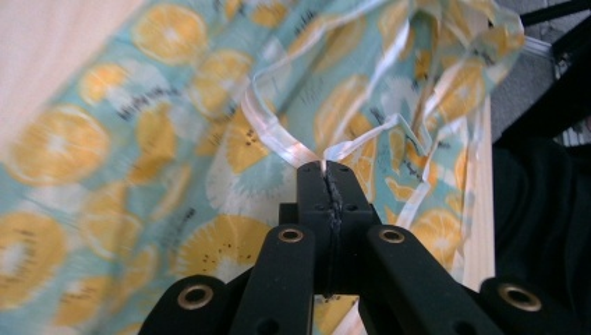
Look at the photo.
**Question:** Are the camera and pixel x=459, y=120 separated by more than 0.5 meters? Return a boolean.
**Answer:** false

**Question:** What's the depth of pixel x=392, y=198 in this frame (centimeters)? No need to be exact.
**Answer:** about 19 centimeters

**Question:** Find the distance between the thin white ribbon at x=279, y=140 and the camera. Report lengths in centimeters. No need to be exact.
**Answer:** about 17 centimeters

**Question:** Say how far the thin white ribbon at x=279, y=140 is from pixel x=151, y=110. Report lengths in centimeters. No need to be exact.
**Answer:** about 10 centimeters

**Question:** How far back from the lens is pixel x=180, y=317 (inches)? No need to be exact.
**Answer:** about 2 inches

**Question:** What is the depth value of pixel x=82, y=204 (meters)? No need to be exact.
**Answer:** about 0.18 meters

